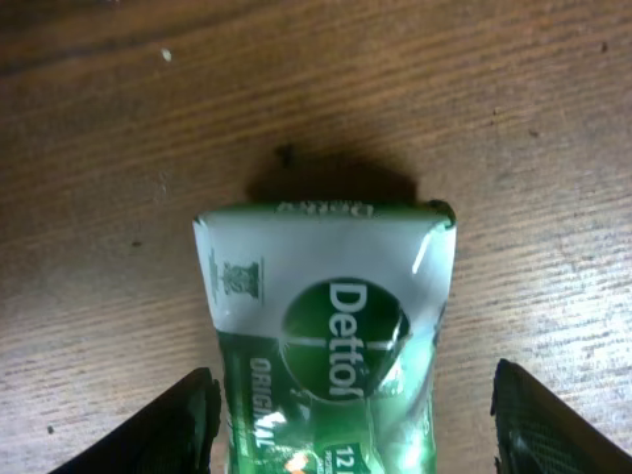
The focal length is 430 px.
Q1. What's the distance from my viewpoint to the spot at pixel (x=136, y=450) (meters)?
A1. Around 0.063 metres

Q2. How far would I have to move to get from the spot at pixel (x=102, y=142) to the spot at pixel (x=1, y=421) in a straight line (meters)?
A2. Around 0.101 metres

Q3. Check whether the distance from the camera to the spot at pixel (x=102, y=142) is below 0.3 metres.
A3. Yes

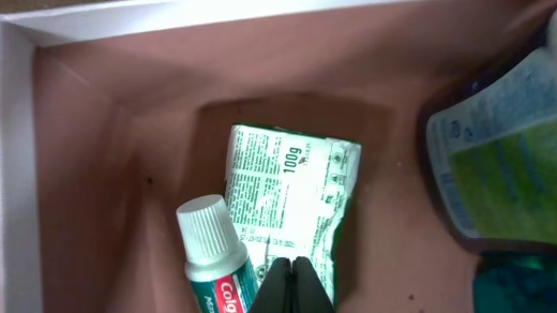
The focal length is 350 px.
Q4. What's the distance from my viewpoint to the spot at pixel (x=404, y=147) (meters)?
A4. Around 0.180 metres

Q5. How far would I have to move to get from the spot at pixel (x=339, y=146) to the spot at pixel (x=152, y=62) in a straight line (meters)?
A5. Around 0.078 metres

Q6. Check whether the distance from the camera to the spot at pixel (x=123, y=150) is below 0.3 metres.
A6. Yes

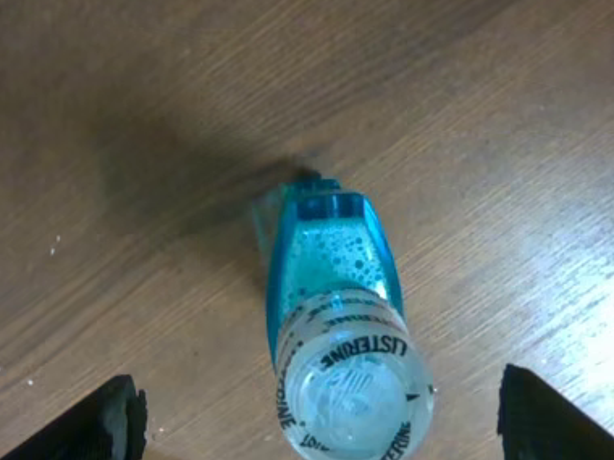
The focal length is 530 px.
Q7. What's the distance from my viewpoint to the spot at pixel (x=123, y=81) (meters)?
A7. Around 0.262 metres

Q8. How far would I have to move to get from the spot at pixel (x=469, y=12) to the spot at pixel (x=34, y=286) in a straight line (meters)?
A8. Around 0.265 metres

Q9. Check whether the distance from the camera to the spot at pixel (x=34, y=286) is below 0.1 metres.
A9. No

